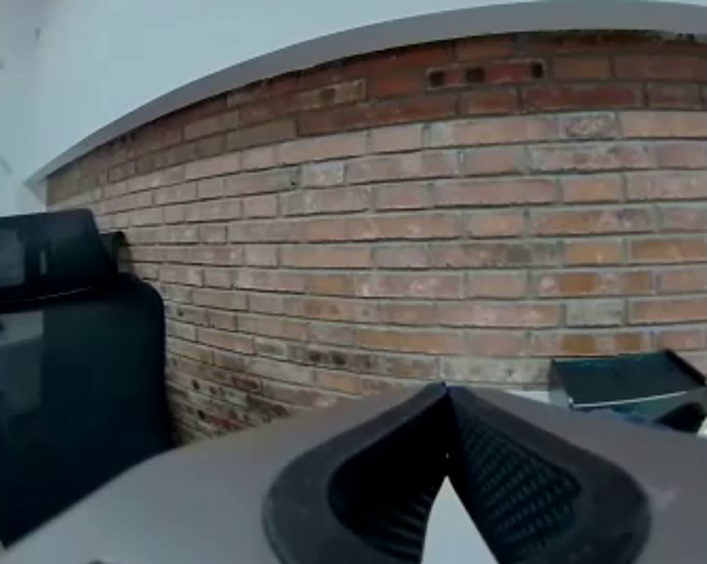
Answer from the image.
Between the point at column 463, row 30 and the point at column 550, row 360, how far is it, in cm?
=> 64.4
Between the point at column 699, row 160 and the point at column 680, row 38, how far is it, in cm?
=> 25.2
Between the point at column 581, row 354 and the point at column 556, row 62, how far is it, in cm?
=> 57.0
What depth would a depth sensor at the camera report for the point at column 556, row 62, in cm?
=> 41.0
From where this photo was taken, how far away is the point at column 463, row 30, in cm?
=> 41.9
How much distance separates the camera from the point at column 581, row 354, in cm?
=> 50.4
